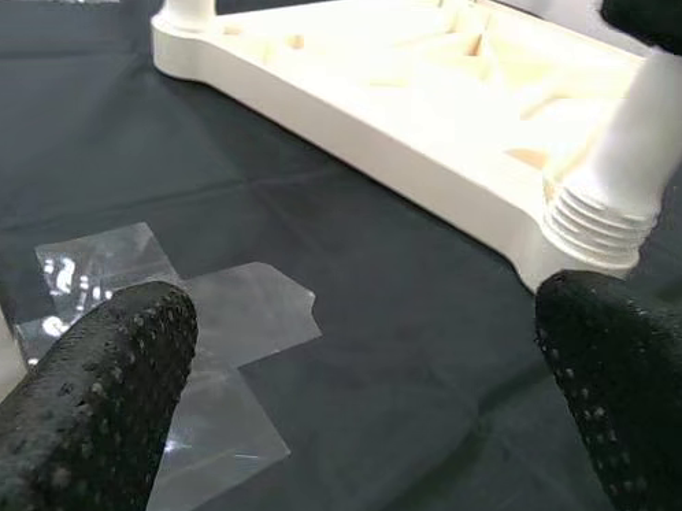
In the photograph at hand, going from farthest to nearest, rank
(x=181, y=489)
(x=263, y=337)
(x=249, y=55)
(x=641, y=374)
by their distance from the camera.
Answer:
(x=249, y=55) > (x=263, y=337) > (x=181, y=489) > (x=641, y=374)

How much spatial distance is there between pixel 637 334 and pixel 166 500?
15.0cm

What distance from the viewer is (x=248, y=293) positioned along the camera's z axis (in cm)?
25.1

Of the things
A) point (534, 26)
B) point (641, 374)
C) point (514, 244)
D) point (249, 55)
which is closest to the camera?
point (641, 374)

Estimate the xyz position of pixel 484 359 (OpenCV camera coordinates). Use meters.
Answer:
(0.064, 0.047, 0.250)

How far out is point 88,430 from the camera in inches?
2.44

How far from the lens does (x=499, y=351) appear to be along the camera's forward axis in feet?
0.839

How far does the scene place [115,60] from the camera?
41.2 centimetres

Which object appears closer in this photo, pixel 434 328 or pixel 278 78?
pixel 434 328

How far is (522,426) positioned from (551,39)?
22.70 inches

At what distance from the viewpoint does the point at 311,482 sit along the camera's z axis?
18.6 cm

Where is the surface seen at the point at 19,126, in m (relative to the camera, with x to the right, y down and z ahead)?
(-0.188, -0.075, 0.318)

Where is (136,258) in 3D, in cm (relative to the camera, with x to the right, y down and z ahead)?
(-9.4, 0.1, 25.3)

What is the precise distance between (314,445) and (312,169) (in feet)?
0.646

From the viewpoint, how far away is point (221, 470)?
7.20 inches

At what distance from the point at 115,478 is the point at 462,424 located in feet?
0.571

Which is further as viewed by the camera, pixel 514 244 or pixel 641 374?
pixel 514 244

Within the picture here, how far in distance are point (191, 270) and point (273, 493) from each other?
4.44 inches

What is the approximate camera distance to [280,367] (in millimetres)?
222

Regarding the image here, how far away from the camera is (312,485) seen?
18.6 centimetres

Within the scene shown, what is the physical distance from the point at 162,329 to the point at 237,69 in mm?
346

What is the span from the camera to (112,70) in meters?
0.399
